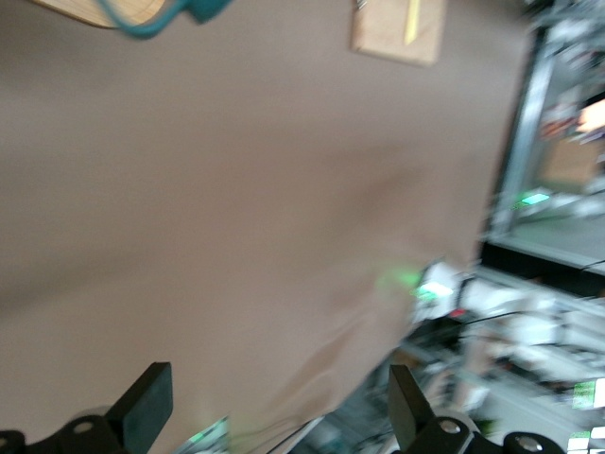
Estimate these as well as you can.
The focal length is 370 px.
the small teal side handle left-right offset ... 14.3 cm left
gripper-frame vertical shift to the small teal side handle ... 23.5 cm up
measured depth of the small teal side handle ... 34.4 cm
